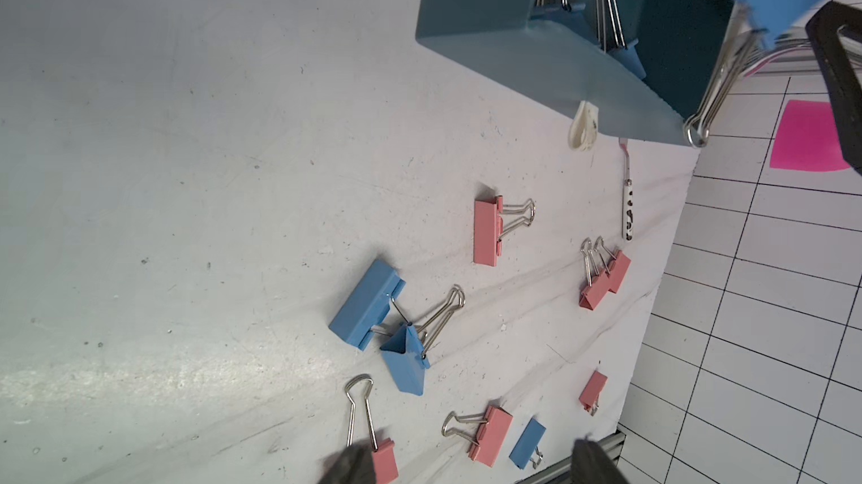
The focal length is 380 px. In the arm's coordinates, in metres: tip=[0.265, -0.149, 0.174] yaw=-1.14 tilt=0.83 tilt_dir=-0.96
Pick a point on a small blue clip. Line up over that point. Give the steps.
Small blue clip: pixel (524, 450)
Going straight down, the gripper lands at: (240, 275)
Error right in the image: about 0.249 m
Error up in the image: about -0.286 m
Image right, in the arm's axes = (cos(yaw), sin(yaw)) = (cos(-1.14), sin(-1.14)) = (0.418, -0.909)
Image up, in the arm's axes = (-sin(yaw), cos(yaw)) = (0.909, 0.418)
Move = error right * image right + error up * image up = 0.249 * (0.418, -0.909) + (-0.286) * (0.909, 0.418) = (-0.156, -0.346) m
Goal = tip + move = (0.265, -0.149) + (-0.156, -0.346) = (0.109, -0.495) m
Length of the move = sqrt((-0.156)^2 + (-0.346)^2) = 0.380 m
Lined up before moving (within 0.02 m)? 0.380 >= 0.02, so no
